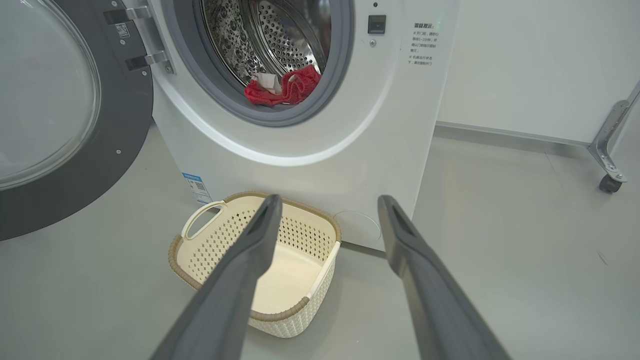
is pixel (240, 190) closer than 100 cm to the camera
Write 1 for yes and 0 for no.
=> 1
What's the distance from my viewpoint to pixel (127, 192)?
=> about 83.9 cm
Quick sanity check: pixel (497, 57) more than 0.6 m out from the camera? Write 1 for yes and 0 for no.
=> 1
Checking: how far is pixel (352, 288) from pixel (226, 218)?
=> about 31.8 cm
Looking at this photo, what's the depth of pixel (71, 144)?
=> about 35.0 cm
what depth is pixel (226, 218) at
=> about 54.6 cm
